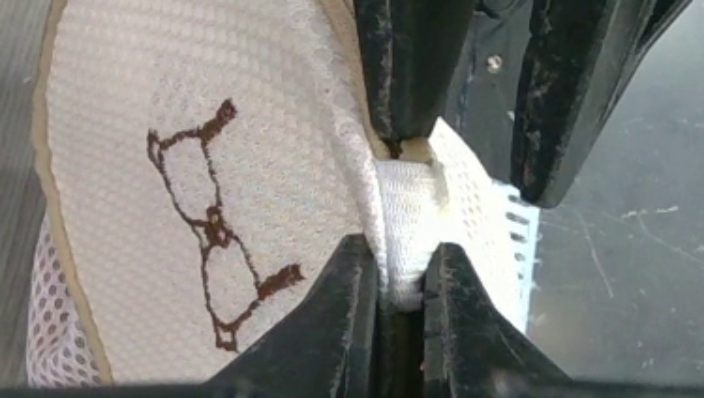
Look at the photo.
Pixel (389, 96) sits 0.12 m from the camera.
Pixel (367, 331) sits 0.10 m from the camera.
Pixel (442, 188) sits 0.13 m from the camera.
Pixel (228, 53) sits 0.17 m from the camera.
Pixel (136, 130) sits 0.20 m from the camera.
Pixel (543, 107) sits 0.10 m from the camera.
